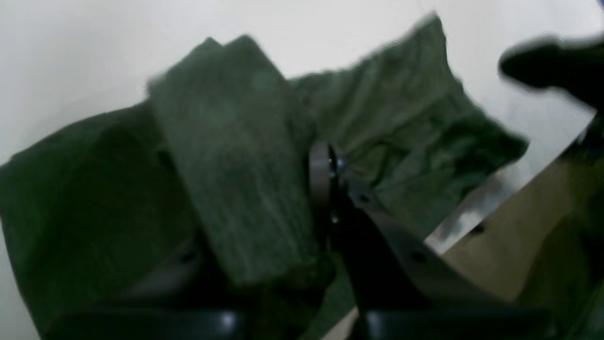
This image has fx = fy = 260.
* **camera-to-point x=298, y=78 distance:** 0.220 m
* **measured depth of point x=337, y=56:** 0.233 m
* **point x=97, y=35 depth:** 0.173 m
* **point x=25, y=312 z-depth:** 0.143 m
